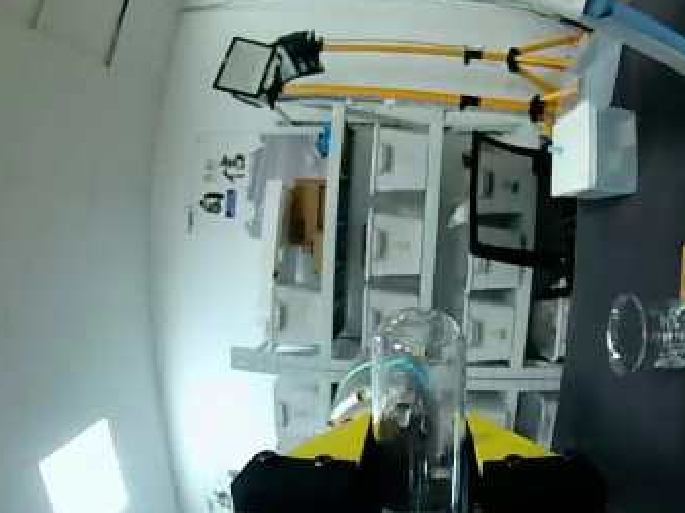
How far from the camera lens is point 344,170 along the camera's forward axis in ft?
6.906

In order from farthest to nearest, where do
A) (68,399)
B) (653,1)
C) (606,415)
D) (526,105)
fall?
(68,399)
(526,105)
(606,415)
(653,1)

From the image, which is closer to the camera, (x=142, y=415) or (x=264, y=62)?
(x=264, y=62)

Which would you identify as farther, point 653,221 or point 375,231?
point 375,231

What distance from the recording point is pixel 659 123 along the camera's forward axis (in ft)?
1.116

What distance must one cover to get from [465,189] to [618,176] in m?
1.682

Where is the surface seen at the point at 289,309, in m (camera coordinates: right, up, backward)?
(-0.235, -0.229, -1.873)

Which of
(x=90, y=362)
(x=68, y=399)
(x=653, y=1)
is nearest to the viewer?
(x=653, y=1)

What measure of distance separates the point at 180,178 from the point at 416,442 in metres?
2.641

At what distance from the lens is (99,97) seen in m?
1.893

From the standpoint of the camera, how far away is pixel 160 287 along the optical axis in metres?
2.560

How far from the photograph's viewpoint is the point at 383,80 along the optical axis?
86.61 inches

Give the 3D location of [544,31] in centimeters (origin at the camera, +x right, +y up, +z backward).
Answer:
(109.6, 130.5, -202.3)

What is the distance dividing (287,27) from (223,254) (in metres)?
1.379

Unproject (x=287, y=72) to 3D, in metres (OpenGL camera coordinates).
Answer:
(-0.295, 0.887, -1.965)

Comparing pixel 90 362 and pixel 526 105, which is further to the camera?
pixel 90 362

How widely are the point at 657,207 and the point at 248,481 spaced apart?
440 millimetres

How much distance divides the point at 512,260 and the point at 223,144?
5.986 feet

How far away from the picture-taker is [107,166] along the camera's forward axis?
2073mm

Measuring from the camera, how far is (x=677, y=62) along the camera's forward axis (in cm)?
21.1

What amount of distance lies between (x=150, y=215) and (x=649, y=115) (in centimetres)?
267.6

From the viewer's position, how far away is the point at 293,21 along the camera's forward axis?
7.528ft

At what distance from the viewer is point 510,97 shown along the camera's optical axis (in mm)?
2070
